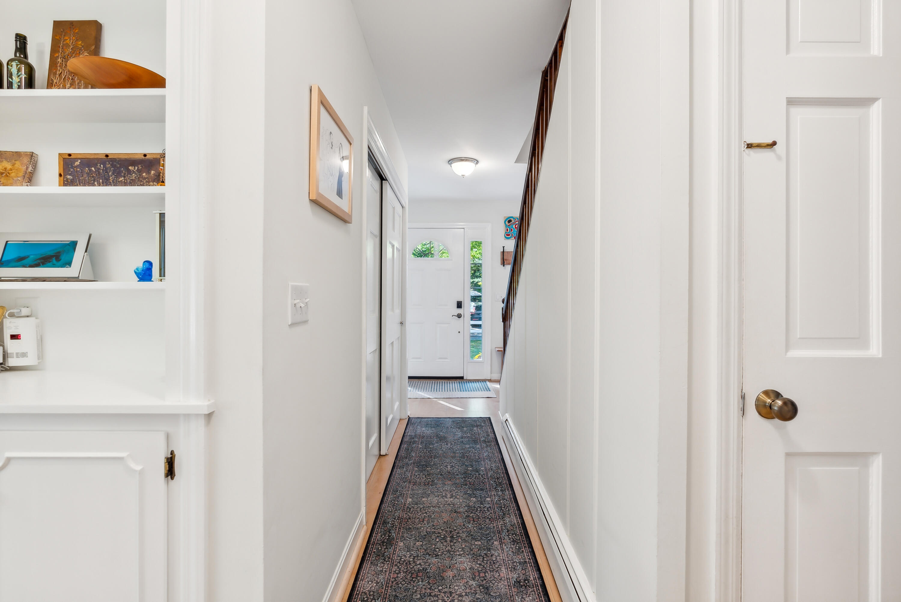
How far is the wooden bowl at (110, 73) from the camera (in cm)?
127.5
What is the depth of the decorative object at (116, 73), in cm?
127.5
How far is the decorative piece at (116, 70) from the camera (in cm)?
127.5
